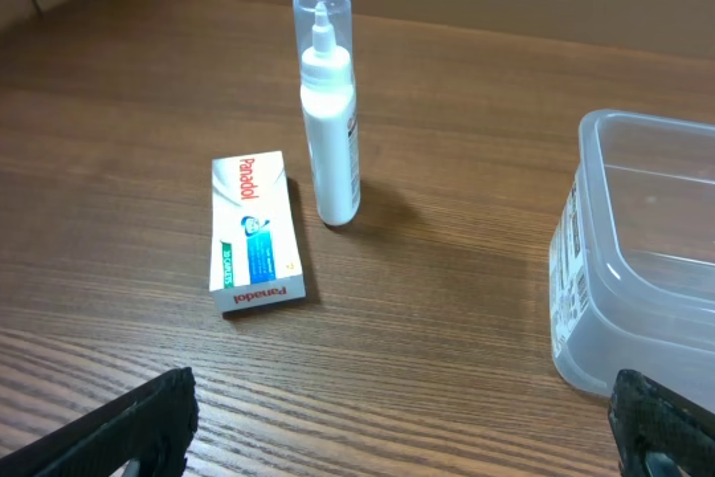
<question>What move in the plane at right angles to the fingers makes the tool tip face the bottle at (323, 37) head-on, in inches? Roughly is fine. Write numbers in words.</question>
<answer>two inches left, three inches up</answer>
<question>How far to go forward till I'm level with the bottle, in inches? Roughly is fine. Write numbers in words.</question>
<answer>seven inches</answer>
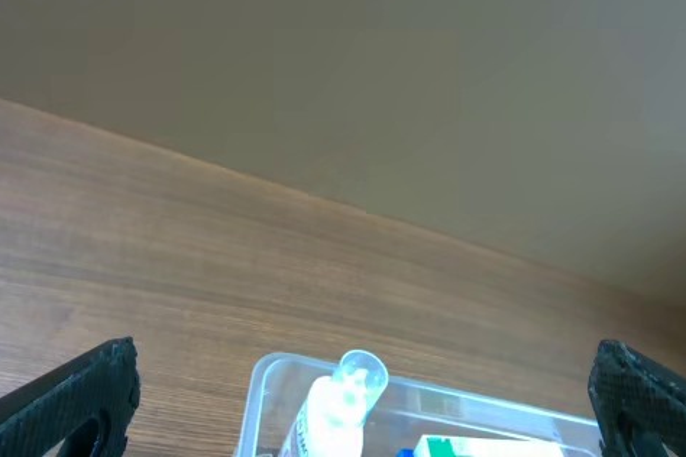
<question>What move in the plane at right angles to the fingers makes the tool tip face the bottle head-on, in inches? Roughly is fine. Write numbers in words.</question>
<answer>one inch left, seven inches down</answer>
<question>How far to go forward till I'm level with the bottle, in inches? Roughly is fine. Write numbers in words.</question>
<answer>four inches</answer>
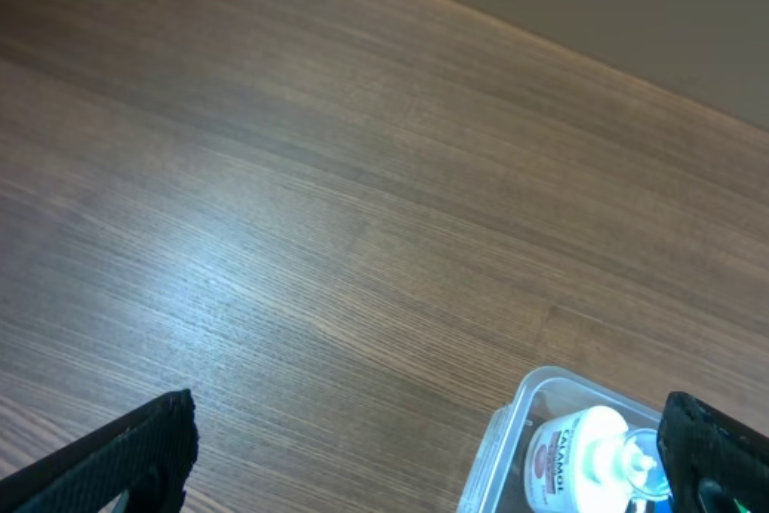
<question>What move in the plane at right angles to the fingers makes the tool tip face the bottle head-on, in inches? Roughly is fine. Write numbers in words.</question>
<answer>three inches right, five inches down</answer>
<question>How far to go forward till I'm level with the bottle, in inches? Roughly is fine. Write numbers in words.</question>
<answer>four inches</answer>
